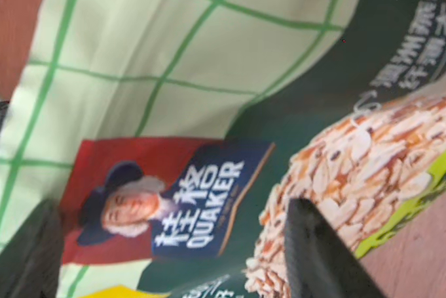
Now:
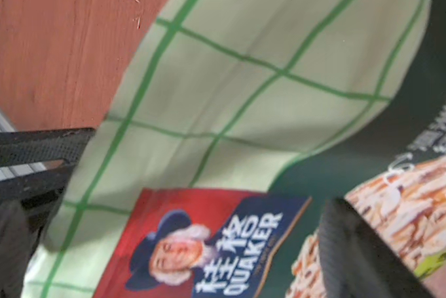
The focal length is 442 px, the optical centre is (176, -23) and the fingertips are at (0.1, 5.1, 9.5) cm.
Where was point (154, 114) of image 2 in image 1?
[82, 56]
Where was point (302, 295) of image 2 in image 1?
[274, 245]
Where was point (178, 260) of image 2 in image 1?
[132, 213]
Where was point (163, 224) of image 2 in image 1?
[111, 177]
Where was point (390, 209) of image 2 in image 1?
[361, 153]
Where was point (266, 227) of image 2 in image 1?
[228, 177]
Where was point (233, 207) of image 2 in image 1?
[188, 157]
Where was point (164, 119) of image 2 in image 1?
[95, 62]
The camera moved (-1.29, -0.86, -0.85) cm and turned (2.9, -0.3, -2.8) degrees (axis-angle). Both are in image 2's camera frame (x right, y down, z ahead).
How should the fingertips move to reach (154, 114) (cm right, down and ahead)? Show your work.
In image 1: (82, 56)
Lens distortion: small
Without the rotation = (82, 56) rotated by (-2.9, 0.3, 2.8) degrees = (79, 75)
Parallax in x = 79 − 154 = -75 px
Pixels from centre = 79 − 176 = -97 px
Depth = (focal length × move right − pixels from centre × move ahead) ÷ parallax = (442 × (-1.29) − (-97) × (-0.85)) ÷ (-75) = (-570.18 − 82.45) ÷ (-75) = -652.63 ÷ (-75) = 8.7 cm
Right of the camera ≈ -0.4 cm
Down from the camera ≈ 2.5 cm
From the fingertips = (right, down, depth) − fingertips = (-0.4, 2.5, 8.7) − (0.1, 5.1, 9.5) = (-0.5, -2.6, -0.8) cm
Between the fingers? no
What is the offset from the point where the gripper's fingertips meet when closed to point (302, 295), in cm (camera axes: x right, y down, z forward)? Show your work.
In image 1: (274, 245)
Lens distortion: small
Without the rotation = (274, 245) rotated by (-2.9, 0.3, 2.8) degrees = (266, 282)
Parallax in x = 266 − 302 = -36 px
Pixels from centre = 266 − 176 = 90 px
Depth = (focal length × move right − pixels from centre × move ahead) ÷ parallax = (442 × (-1.29) − 90 × (-0.85)) ÷ (-36) = (-570.18 − (-76.5)) ÷ (-36) = -493.68 ÷ (-36) = 13.7 cm
Right of the camera ≈ 3.9 cm
Down from the camera ≈ 9.2 cm
From the fingertips = (right, down, depth) − fingertips = (3.9, 9.2, 13.7) − (0.1, 5.1, 9.5) = (3.8, 4.1, 4.2) cm
Between the fingers? no
